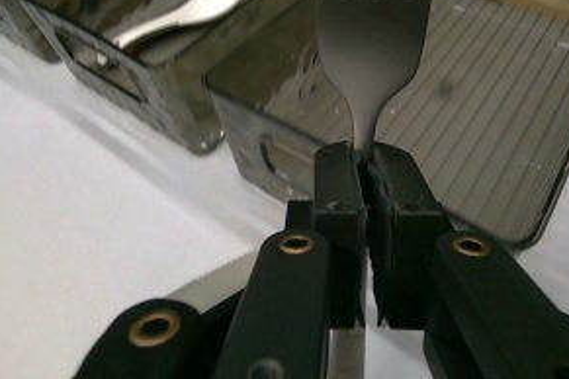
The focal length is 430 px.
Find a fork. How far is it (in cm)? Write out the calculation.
Pixel: (372, 18)
Opposite edges: (317, 35), (425, 35)
Apparent size = 425 - 317 = 108 px
True size: about 2.1 cm
Distance from the camera = focal length * true size / apparent size = 430 * 2.1 / 108 = 8.4 cm
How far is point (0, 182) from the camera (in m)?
0.28
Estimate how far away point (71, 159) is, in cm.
28.2
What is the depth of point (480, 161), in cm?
24.8
